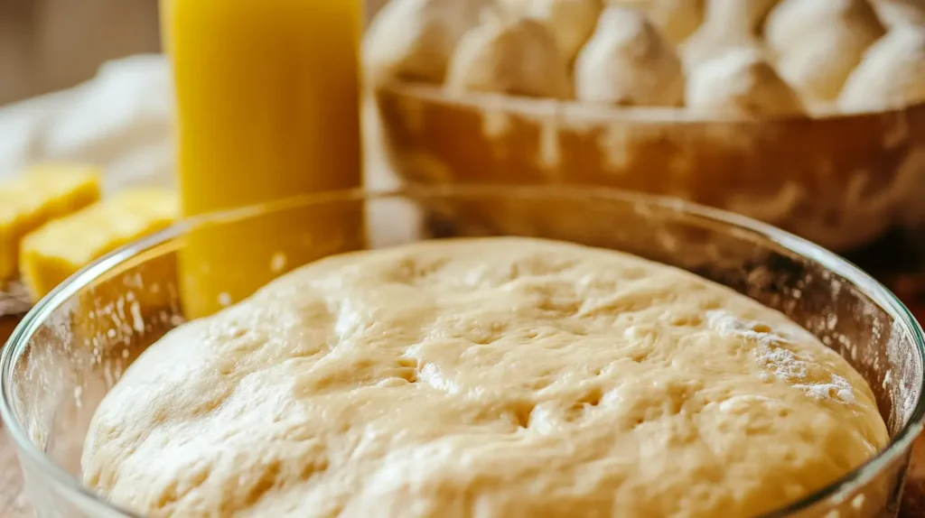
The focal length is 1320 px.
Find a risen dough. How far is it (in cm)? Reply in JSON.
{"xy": [509, 60], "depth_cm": 48.3}
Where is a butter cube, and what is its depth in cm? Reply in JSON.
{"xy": [91, 235], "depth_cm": 49.4}
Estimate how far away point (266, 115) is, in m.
0.467
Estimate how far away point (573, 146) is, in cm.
47.0
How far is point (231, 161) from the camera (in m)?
0.470
